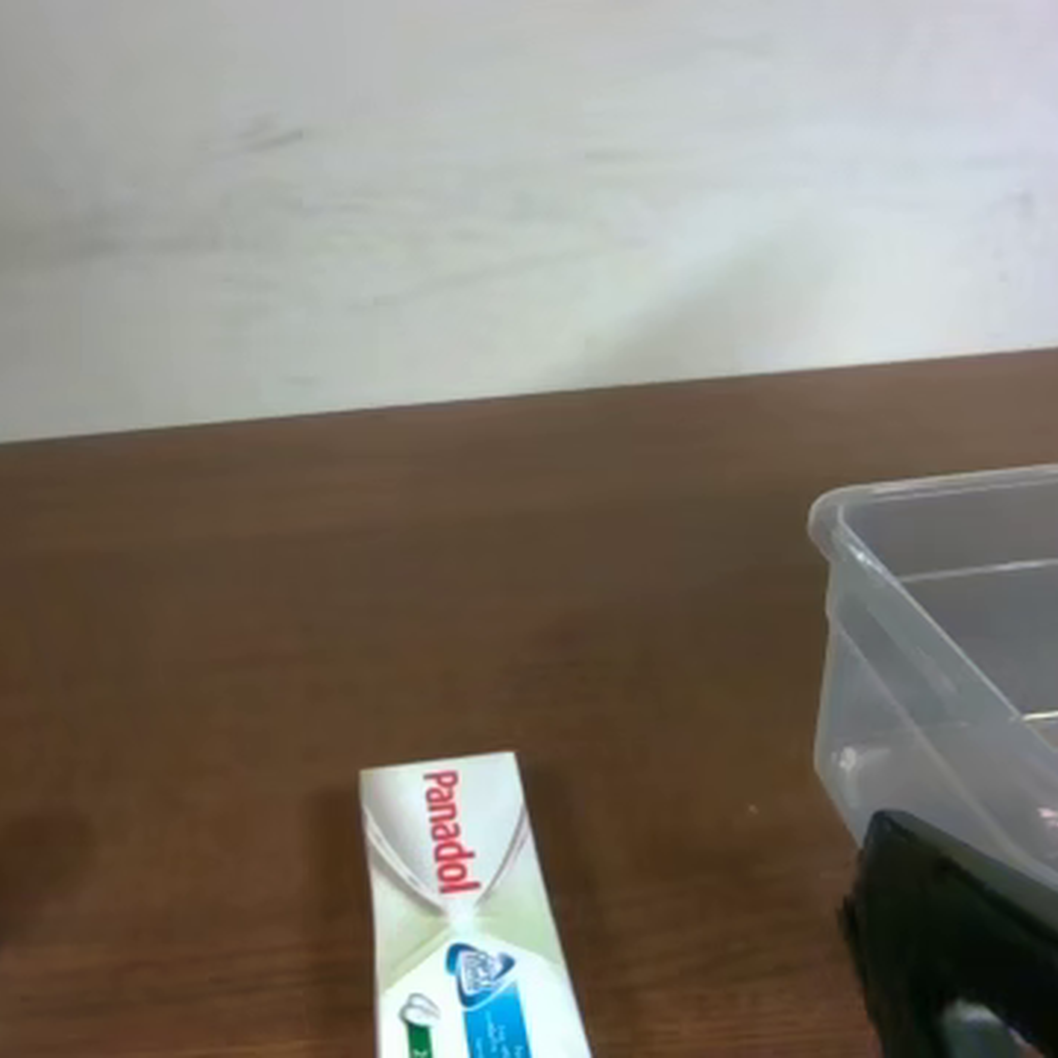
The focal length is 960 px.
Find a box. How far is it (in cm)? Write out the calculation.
Pixel: (471, 965)
Endpoints: (375, 916), (548, 904)
Size in the image = √((548 - 375)² + (916 - 904)²) = 173 px
Physical size ≈ 4.6 cm
Distance from the camera = focal length × physical size / size in the image = 960 × 4.6 / 173 = 25.5 cm
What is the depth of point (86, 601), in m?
0.445
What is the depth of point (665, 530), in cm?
46.5
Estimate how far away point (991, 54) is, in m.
0.537
